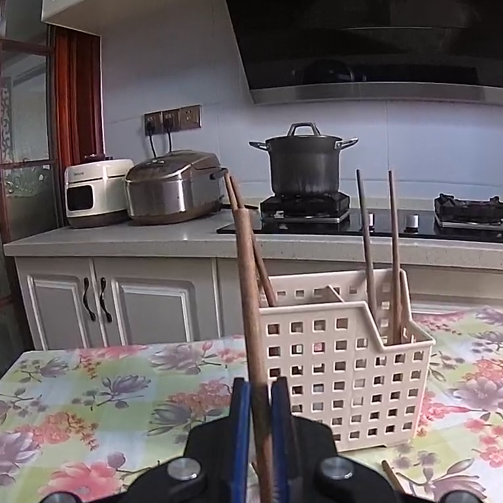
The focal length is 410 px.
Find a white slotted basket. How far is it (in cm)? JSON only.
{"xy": [351, 382], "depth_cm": 31.0}
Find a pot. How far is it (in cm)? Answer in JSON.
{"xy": [303, 163], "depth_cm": 99.1}
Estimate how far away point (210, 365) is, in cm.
51.9
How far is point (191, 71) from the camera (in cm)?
136.1
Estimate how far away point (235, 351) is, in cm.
55.8
